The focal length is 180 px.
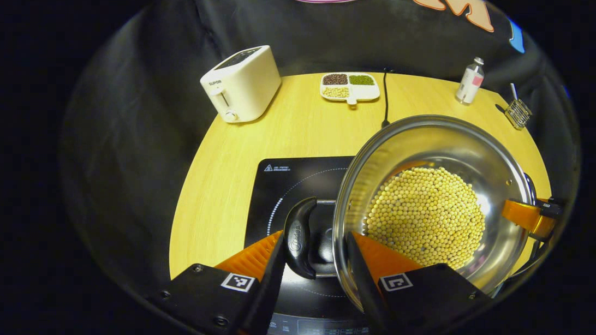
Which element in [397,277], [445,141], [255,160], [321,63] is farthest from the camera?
[321,63]

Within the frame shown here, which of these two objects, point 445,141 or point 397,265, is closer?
point 397,265

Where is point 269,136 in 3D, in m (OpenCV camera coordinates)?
(-0.061, -0.076, 0.367)

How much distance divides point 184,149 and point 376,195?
1.640 ft

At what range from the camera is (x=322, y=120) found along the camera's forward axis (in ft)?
1.184

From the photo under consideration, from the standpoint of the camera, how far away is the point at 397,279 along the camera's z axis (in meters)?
0.060

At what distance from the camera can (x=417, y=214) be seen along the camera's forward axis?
16.3cm

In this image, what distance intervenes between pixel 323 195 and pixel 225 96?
31.3 cm

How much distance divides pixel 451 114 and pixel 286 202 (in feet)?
1.481

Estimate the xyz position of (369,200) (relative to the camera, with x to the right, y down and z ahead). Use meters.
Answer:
(0.080, 0.043, 0.183)

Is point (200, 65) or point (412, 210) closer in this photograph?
point (412, 210)

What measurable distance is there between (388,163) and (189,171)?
16.11 inches

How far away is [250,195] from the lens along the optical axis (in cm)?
29.6

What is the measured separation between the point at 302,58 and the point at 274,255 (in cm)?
60.4

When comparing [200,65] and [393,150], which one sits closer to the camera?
[393,150]

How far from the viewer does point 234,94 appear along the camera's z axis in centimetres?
33.0

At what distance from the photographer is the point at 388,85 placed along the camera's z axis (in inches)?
15.57

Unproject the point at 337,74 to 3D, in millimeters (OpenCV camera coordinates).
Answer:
(108, -311, 438)

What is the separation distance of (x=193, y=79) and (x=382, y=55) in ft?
1.952

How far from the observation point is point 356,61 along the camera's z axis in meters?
0.447

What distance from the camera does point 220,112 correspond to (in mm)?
382

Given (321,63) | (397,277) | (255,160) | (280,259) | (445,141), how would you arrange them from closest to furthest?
(397,277) → (280,259) → (445,141) → (255,160) → (321,63)

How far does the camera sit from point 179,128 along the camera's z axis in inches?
15.82
